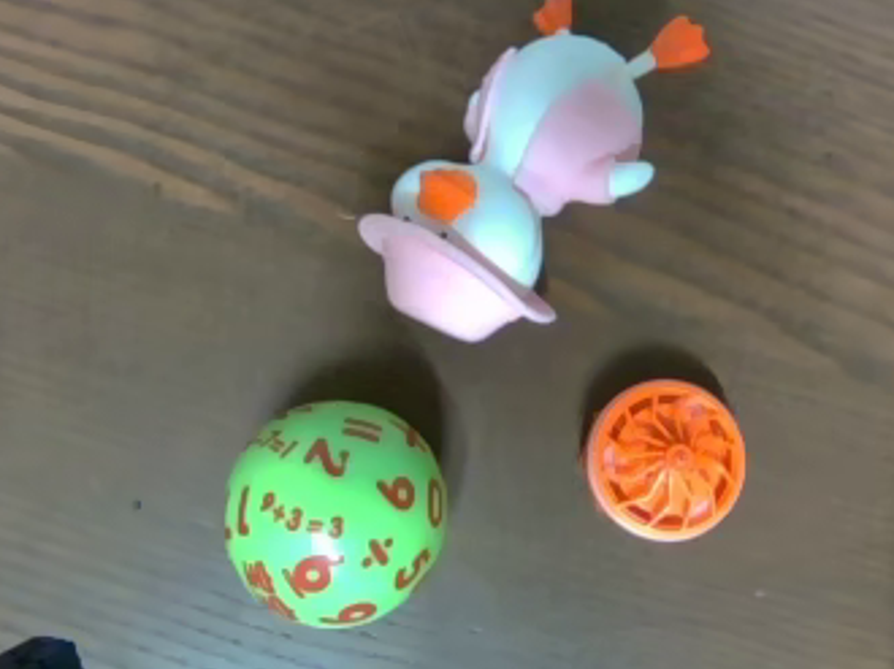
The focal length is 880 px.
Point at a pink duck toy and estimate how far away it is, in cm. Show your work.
Location: (554, 106)
Edge pixels: (417, 317), (638, 54)
Span in the image = √((638 − 417)² + (317 − 54)²) = 344 px
Real span ≈ 10.7 cm
Distance = focal length × real span ÷ span in the image = 880 × 10.7 ÷ 344 = 27.4 cm
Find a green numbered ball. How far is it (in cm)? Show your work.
Location: (337, 497)
Edge pixels: (326, 623), (346, 402)
Span in the image = √((346 − 326)² + (623 − 402)²) = 222 px
Real span ≈ 6.1 cm
Distance = focal length × real span ÷ span in the image = 880 × 6.1 ÷ 222 = 24.2 cm
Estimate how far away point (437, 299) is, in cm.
27.0
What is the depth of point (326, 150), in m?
0.308
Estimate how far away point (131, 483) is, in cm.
29.0
